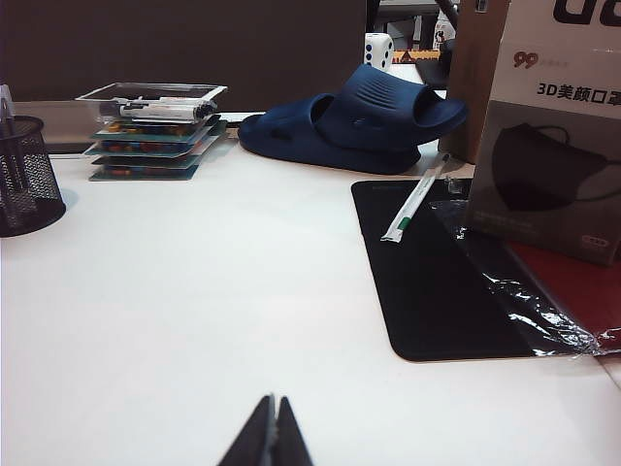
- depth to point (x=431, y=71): 105.4 cm
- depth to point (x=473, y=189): 40.5 cm
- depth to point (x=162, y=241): 43.3 cm
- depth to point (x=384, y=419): 25.9 cm
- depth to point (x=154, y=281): 37.7 cm
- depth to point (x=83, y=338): 31.9 cm
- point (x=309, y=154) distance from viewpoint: 59.1 cm
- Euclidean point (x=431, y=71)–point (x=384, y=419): 96.4 cm
